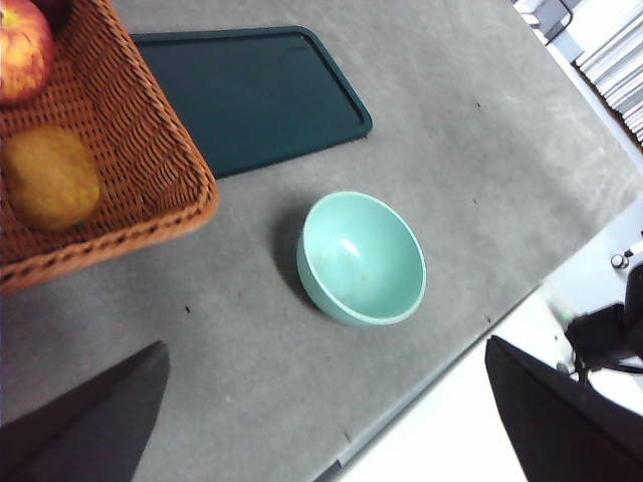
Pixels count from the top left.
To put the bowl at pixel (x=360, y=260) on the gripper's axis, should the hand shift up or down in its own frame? down
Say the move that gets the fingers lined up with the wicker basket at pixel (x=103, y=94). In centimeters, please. 18.0 to the left; 5.3 up
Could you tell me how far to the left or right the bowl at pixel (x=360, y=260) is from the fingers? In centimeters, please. 2.8 to the right
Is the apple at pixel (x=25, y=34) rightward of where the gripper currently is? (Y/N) N
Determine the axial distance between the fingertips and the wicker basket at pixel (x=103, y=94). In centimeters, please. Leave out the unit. 27.9
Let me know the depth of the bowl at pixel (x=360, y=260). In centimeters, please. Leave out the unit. 43.2
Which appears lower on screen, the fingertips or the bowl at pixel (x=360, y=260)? the fingertips
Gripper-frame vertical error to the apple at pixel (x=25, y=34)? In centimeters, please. 9.4 up
